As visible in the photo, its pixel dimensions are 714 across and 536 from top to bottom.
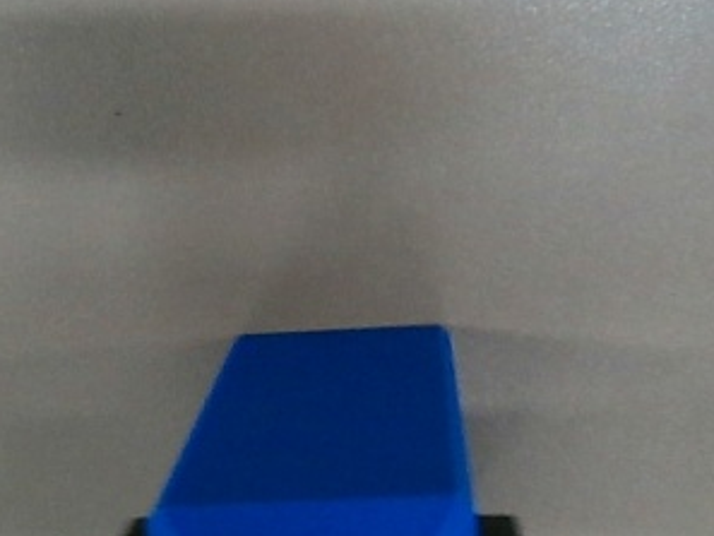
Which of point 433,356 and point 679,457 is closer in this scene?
point 433,356

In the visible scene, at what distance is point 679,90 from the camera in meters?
0.177

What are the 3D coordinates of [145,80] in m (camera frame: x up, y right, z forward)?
(0.037, -0.041, 0.182)

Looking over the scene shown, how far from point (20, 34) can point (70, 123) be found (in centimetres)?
1.9

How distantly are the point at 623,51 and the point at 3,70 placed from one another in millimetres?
121

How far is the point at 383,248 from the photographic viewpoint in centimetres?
18.9

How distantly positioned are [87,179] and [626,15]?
111 millimetres

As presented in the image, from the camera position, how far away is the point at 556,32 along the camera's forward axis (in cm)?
17.5

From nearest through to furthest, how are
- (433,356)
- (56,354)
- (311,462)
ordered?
(311,462)
(433,356)
(56,354)

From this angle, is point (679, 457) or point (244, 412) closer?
point (244, 412)

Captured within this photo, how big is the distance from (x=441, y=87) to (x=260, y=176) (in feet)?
0.131

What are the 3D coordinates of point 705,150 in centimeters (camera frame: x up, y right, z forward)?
(2.3, 6.9, 18.0)

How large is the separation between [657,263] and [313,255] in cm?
7.0

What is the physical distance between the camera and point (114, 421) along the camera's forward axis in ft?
0.666

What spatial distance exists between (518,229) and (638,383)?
0.140 ft

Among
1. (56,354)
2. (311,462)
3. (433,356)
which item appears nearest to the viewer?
(311,462)

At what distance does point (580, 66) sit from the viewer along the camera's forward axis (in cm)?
17.7

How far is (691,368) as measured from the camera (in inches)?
7.62

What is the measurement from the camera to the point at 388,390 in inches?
6.51

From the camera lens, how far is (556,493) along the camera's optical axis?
203 mm

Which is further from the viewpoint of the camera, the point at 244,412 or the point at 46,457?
the point at 46,457

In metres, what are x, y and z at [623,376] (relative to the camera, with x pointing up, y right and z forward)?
(-0.023, 0.056, 0.195)

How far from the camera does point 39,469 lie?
207 mm
